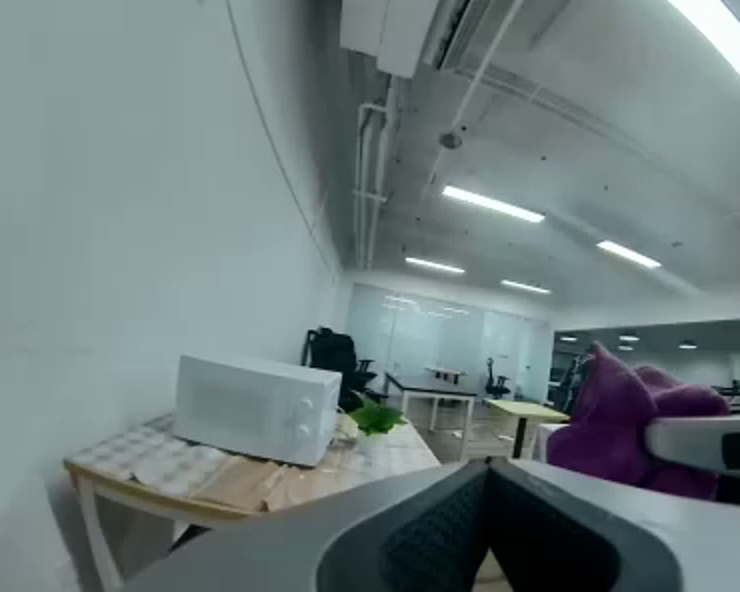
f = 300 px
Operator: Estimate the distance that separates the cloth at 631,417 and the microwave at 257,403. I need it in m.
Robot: 0.909 m
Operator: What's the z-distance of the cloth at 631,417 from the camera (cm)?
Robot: 12.0 cm
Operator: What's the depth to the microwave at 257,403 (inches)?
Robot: 34.0 in
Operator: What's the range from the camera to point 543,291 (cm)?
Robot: 561.5 cm
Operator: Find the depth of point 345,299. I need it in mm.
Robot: 6340 mm
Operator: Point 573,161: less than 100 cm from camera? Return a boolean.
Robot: False
